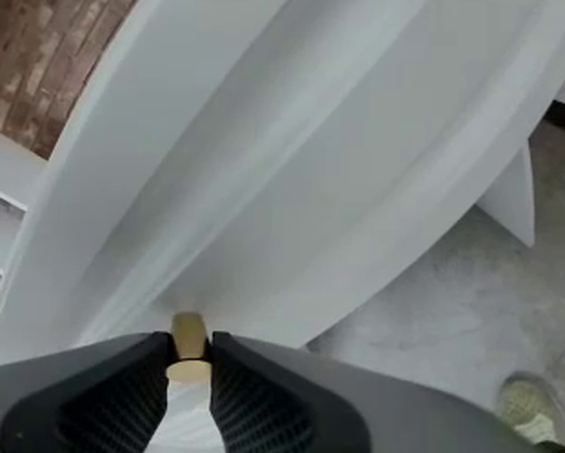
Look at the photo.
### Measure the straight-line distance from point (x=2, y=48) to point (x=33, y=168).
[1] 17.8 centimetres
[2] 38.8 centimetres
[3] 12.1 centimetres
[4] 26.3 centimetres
2

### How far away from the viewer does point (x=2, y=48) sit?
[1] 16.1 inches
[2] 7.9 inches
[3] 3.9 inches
1

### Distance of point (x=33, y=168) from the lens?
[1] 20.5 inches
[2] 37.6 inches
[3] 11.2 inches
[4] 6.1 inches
1

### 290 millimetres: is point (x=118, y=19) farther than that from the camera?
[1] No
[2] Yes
2

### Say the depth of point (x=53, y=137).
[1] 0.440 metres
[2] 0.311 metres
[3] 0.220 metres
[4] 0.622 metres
4

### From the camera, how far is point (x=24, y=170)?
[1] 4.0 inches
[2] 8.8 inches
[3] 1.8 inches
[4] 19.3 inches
4

